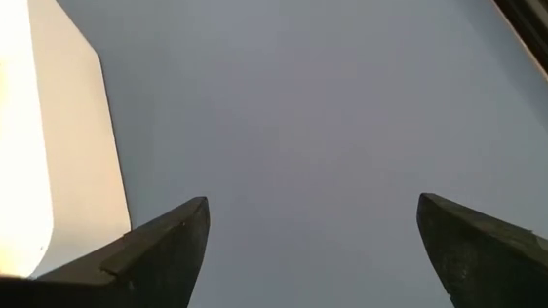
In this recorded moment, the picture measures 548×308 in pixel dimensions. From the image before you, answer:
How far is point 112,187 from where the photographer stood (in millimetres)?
196

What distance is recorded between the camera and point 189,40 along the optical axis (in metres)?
0.25

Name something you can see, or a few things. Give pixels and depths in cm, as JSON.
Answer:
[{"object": "white tray", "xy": [64, 139], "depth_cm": 15.8}]

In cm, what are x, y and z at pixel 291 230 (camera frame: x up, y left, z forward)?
(-4.9, -1.1, 20.1)

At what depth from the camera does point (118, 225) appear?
19.0 cm

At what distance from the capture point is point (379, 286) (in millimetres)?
187

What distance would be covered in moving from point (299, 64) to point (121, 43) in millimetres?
146

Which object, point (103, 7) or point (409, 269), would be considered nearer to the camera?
point (409, 269)

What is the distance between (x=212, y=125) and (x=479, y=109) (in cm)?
18.9

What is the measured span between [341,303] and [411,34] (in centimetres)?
20.1

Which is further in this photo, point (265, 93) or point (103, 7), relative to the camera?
point (103, 7)

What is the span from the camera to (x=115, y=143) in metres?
0.23

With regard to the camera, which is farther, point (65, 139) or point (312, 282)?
point (312, 282)

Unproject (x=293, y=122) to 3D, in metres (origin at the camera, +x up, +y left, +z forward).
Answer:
(0.022, -0.014, 0.225)

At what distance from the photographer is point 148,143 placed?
228mm

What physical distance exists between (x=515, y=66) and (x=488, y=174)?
0.09 meters

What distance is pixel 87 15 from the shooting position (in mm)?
270

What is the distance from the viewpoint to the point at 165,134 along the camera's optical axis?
22.9 centimetres
